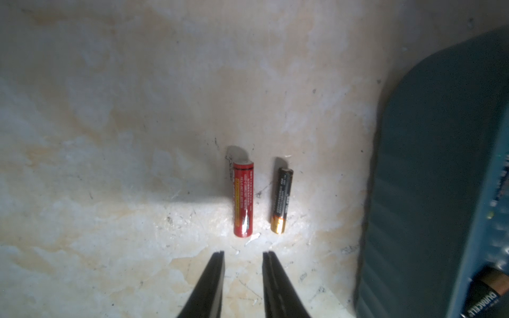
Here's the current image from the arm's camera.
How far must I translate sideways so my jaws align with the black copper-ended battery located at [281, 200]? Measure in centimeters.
2.2 cm to the right
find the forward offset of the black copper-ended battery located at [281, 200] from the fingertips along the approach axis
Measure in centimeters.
about 3.3 cm
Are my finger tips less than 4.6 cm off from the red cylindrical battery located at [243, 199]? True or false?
true
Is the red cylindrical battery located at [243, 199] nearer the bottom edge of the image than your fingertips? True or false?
false
